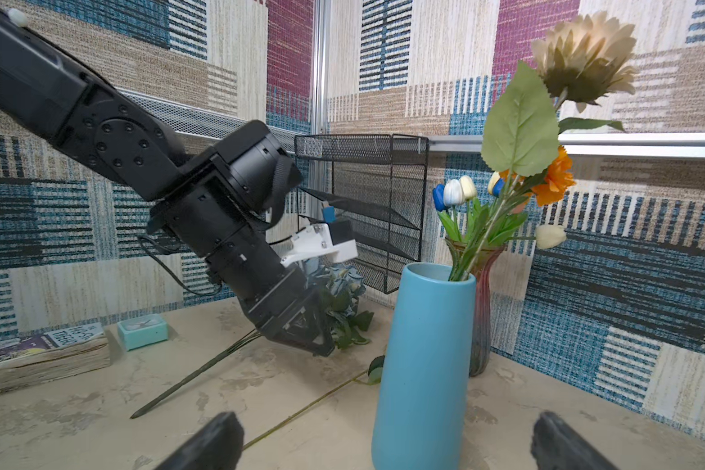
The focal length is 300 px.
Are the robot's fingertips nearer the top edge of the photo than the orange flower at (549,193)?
No
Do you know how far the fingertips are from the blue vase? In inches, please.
7.8 in
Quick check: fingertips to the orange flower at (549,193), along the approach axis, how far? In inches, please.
10.0 in
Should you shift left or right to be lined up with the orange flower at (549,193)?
Right
